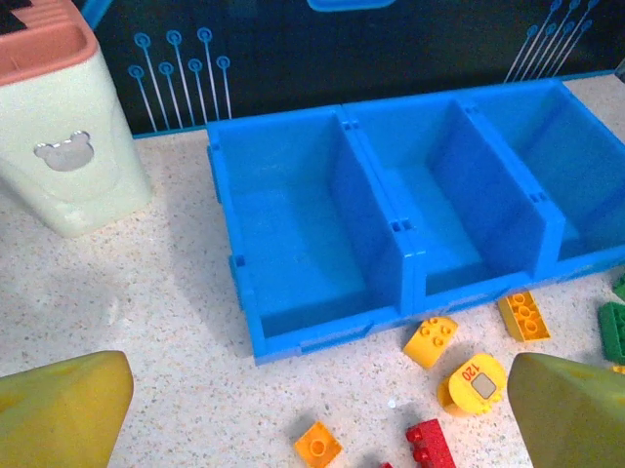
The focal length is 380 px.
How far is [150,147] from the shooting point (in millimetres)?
525

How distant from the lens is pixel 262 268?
0.434 m

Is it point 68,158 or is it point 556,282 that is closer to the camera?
point 68,158

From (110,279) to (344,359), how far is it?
0.875 feet

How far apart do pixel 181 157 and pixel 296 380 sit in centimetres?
33.3

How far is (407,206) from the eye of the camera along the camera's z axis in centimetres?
49.9

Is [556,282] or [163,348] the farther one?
[556,282]

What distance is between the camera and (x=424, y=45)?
0.577 m

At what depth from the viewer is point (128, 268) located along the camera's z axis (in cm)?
42.3

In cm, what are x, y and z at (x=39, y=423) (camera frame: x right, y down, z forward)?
(-4.7, 3.3, 6.5)

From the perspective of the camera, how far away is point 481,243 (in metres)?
0.461

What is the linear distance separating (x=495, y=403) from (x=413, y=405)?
0.276 feet

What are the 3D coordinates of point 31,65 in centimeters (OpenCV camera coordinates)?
(-24.1, -14.4, 32.3)

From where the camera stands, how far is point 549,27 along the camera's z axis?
62.0 centimetres

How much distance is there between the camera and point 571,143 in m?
0.484

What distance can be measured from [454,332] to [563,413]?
0.341 m
